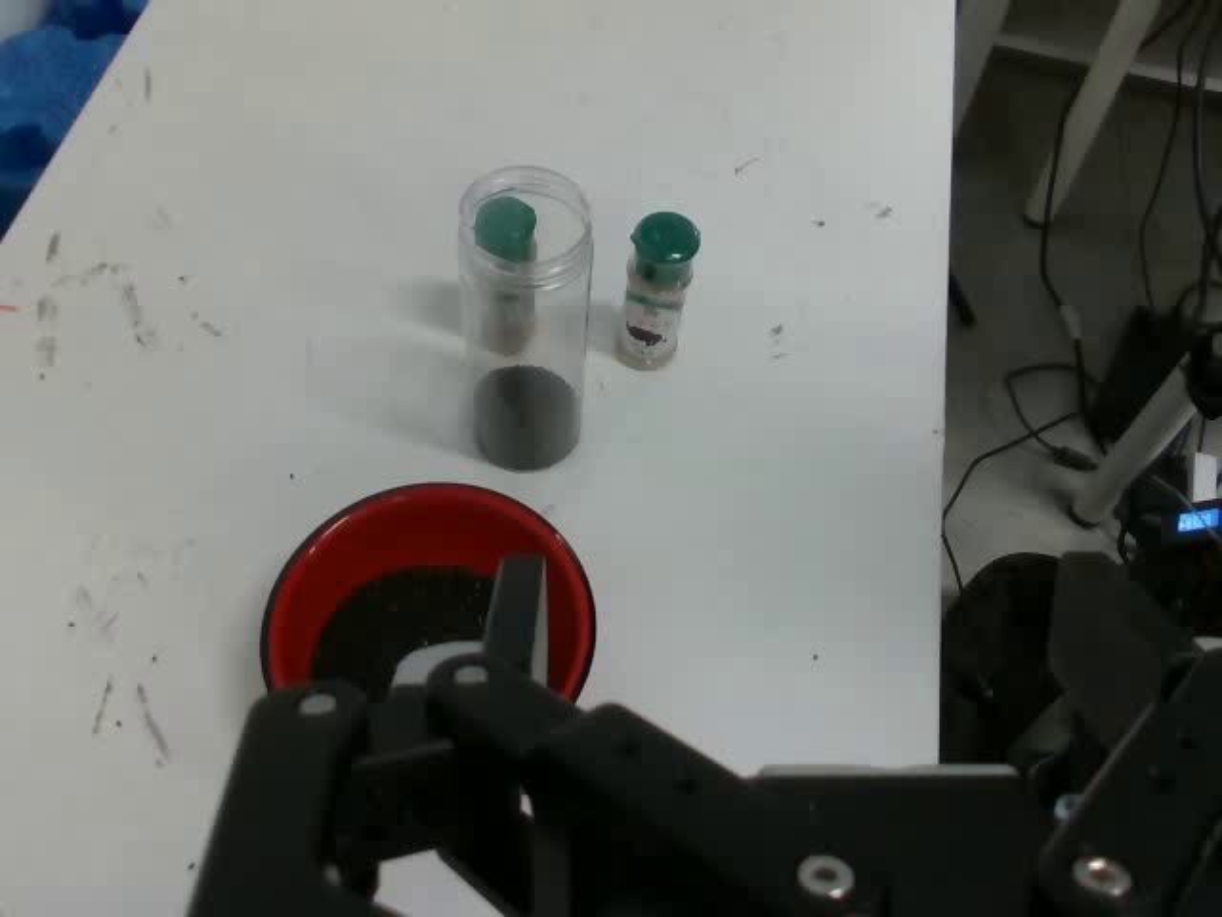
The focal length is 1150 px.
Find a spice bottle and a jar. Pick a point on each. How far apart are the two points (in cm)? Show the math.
Spice bottle: pixel (659, 291), depth ≈ 64.6 cm
Jar: pixel (526, 325), depth ≈ 55.0 cm
Offset across the image ≈ 7.4 cm
Depth offset = 64.6 - 55.0 = 9.6 cm
Distance = √(offset across the image² + depth offset²) = √(7.4² + 9.6²) = 12.1 cm
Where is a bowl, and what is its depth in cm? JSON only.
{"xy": [308, 575], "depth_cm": 56.9}
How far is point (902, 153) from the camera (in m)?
0.817
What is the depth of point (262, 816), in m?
0.111
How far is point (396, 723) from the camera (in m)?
0.136
